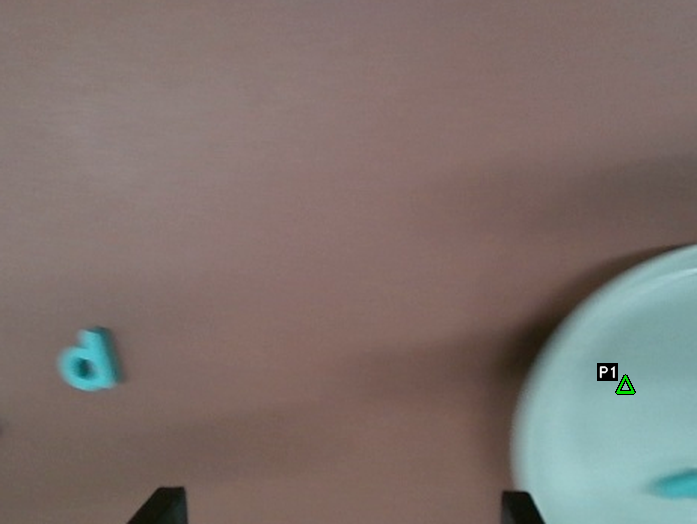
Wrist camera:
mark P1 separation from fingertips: 18.0 centimetres
